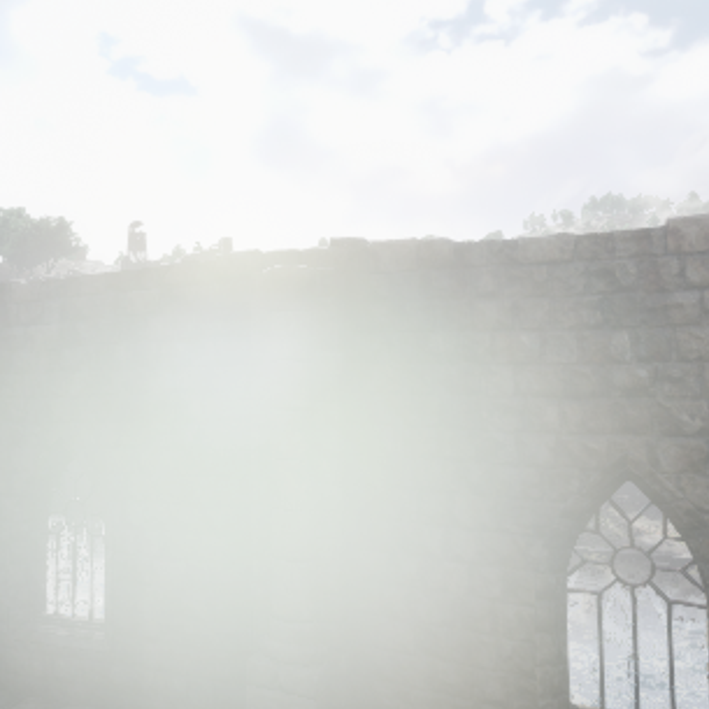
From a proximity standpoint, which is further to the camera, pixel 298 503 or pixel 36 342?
pixel 36 342

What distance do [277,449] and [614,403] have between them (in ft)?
13.8

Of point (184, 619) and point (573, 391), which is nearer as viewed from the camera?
point (573, 391)

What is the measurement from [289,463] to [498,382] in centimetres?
291

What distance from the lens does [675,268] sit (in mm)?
9283

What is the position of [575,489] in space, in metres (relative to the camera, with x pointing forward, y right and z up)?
(9.59, 2.55, -1.58)

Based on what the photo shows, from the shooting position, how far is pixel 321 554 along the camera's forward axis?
33.5 feet

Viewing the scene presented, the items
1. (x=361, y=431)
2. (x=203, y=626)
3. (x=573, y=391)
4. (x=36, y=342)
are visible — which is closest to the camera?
(x=573, y=391)

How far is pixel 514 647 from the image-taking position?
9.77 metres

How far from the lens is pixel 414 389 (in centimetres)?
1021

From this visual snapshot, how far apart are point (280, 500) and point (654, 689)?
22785 millimetres

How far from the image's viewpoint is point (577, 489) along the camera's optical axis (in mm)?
9586

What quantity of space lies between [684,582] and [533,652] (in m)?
28.2

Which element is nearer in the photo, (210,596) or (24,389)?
(210,596)

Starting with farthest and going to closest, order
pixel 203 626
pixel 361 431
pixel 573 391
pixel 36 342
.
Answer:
pixel 36 342, pixel 203 626, pixel 361 431, pixel 573 391

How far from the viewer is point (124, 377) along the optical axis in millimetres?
11519

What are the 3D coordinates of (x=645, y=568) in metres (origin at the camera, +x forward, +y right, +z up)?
(36.16, 12.42, -9.31)

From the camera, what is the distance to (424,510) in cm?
1014

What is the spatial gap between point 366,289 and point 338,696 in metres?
5.36

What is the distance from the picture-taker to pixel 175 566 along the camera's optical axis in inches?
441

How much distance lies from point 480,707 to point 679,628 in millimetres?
25433

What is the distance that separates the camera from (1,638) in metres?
12.2

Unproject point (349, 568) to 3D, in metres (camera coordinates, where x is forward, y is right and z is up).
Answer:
(10.46, -0.14, -2.88)
